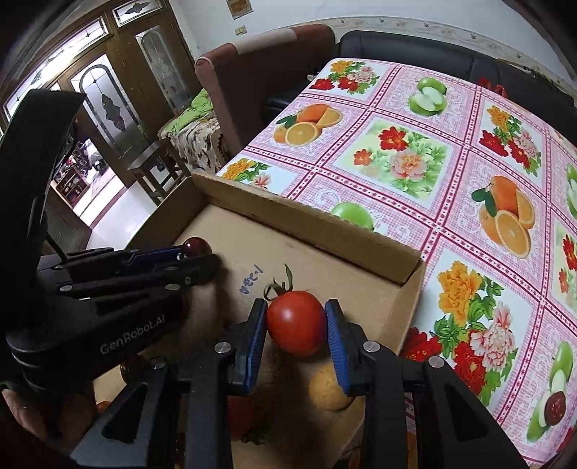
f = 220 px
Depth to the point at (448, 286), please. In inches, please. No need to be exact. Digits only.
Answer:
5
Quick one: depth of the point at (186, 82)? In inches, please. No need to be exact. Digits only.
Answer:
82
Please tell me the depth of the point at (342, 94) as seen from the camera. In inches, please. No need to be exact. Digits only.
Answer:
10
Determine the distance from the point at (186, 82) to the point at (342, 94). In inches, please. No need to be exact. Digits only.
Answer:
123
